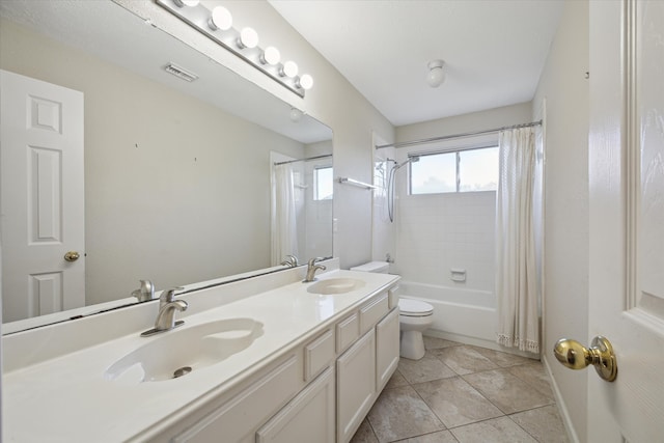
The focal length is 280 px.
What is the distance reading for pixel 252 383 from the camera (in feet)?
2.51

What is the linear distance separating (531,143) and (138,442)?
2.96 meters

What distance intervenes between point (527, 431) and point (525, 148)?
2.06m

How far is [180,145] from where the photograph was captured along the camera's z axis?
114cm

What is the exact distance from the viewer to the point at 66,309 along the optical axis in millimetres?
842

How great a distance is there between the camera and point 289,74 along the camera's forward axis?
1651 mm

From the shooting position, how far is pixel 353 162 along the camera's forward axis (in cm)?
245

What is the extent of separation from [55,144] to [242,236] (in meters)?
0.77

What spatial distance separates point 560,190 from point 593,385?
1487 millimetres

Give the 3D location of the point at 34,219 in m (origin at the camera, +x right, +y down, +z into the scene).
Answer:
(-0.84, -0.01, 0.78)

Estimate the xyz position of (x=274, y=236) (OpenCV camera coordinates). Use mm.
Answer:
(-337, 85, 1612)

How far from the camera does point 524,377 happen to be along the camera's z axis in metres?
2.09

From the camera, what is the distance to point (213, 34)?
125 centimetres

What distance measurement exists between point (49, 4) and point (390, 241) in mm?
3118

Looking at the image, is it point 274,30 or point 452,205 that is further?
point 452,205

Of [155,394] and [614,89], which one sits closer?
[614,89]

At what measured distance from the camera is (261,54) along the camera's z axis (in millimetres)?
1511

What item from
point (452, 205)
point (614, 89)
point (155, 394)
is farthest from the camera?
point (452, 205)

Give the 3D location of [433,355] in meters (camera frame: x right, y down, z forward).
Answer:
(0.90, 1.18, 2.44)

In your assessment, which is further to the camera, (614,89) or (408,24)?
(408,24)

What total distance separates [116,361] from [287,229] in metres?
1.06

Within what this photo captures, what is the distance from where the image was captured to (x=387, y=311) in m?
1.77

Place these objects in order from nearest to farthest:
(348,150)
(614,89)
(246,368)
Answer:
(614,89) < (246,368) < (348,150)
